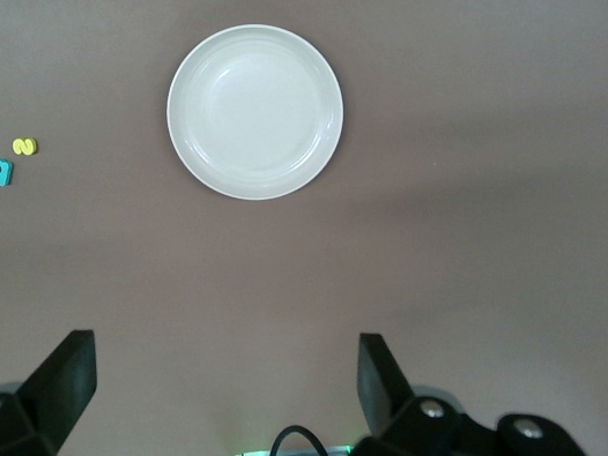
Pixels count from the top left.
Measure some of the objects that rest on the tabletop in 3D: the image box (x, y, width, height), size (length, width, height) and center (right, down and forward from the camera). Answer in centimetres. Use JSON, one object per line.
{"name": "white plate", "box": [166, 24, 177, 176], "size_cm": [19.4, 19.4, 1.8], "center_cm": [-5.6, -13.0, 50.6]}

